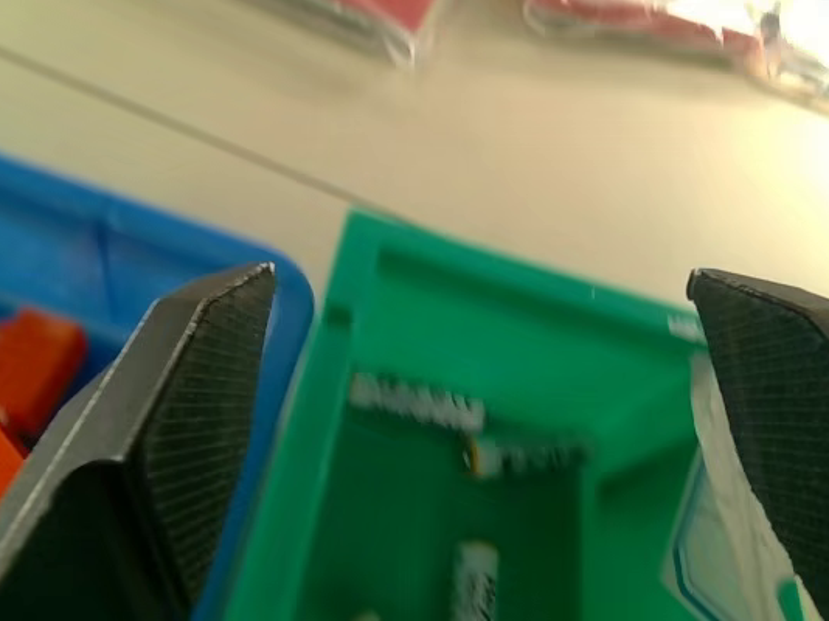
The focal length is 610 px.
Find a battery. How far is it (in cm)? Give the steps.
Pixel: (477, 562)
Endpoints: (454, 580), (497, 582)
Span in the image = √((497 - 454)² + (582 - 580)²) = 43 px
Real span ≈ 1.3 cm
Distance from the camera = focal length × real span / span in the image = 610 × 1.3 / 43 = 18.4 cm
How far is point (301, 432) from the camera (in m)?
0.130
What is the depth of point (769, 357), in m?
0.077
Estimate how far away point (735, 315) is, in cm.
8.6
